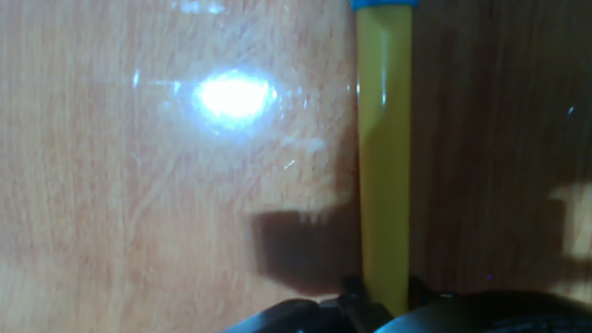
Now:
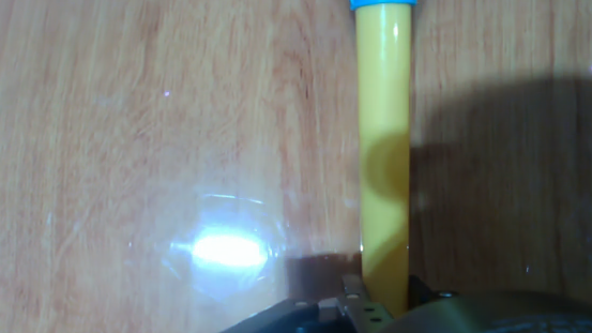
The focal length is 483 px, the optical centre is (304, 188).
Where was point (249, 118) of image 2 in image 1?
hidden
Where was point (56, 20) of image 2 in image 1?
out of view
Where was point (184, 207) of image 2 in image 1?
[300, 167]
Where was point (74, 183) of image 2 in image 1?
[149, 126]
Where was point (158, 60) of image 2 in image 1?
out of view
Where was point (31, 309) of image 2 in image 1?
[102, 280]
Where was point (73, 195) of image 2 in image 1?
[149, 142]
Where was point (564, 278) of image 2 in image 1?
out of view
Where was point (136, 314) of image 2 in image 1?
[234, 292]
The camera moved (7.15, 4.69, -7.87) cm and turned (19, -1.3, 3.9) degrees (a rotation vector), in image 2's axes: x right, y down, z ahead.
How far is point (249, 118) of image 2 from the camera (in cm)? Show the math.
In image 1: hidden, so can't triangulate
Depth ≈ 27.5 cm
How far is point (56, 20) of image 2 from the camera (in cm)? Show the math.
In image 1: out of view, so can't triangulate
Depth ≈ 27.6 cm
